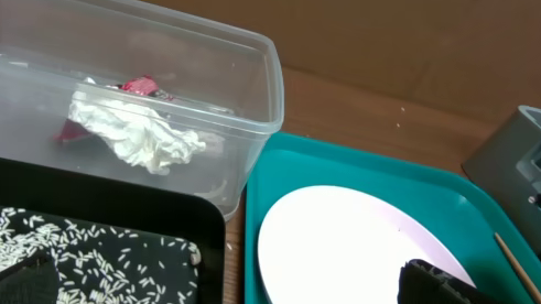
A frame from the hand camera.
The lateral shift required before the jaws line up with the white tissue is 5.9 centimetres left.
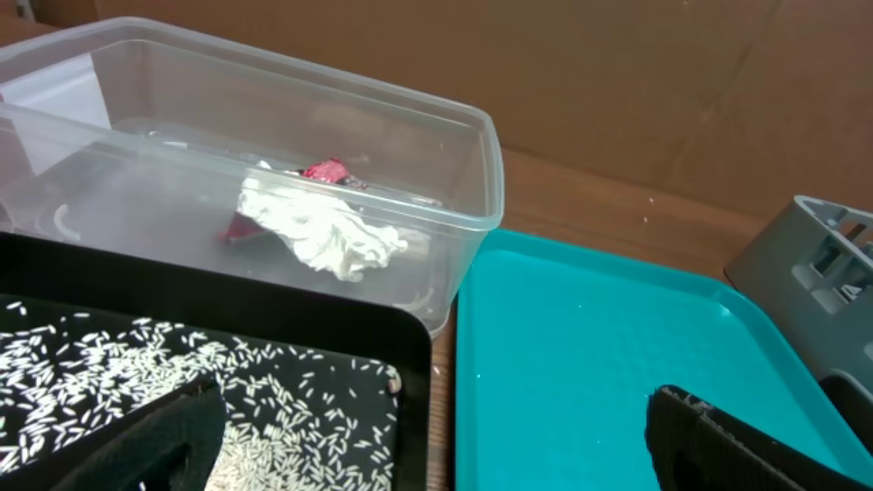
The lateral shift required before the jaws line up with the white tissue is 5.8 centimetres left.
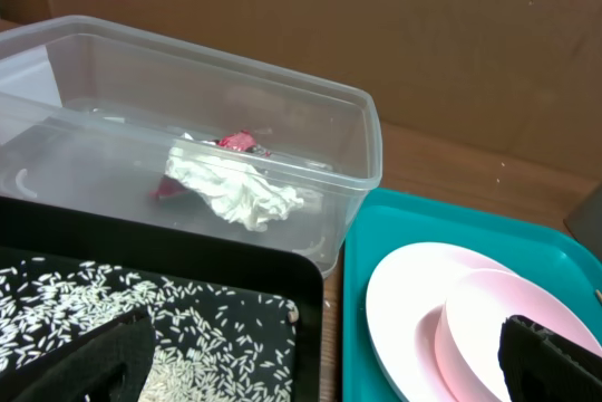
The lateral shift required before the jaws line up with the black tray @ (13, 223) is 21.7 centimetres left.
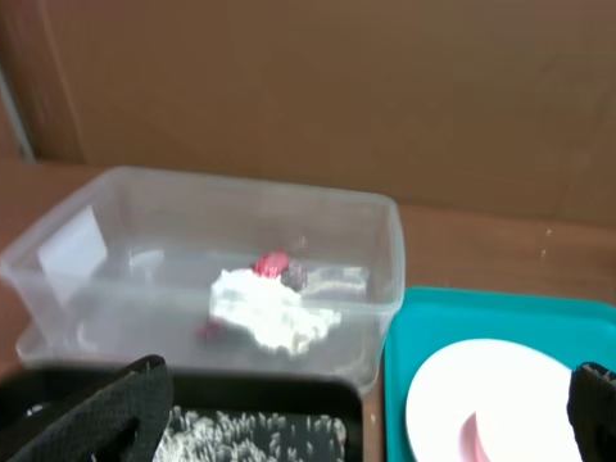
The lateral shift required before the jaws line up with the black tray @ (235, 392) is 11.0 centimetres left.
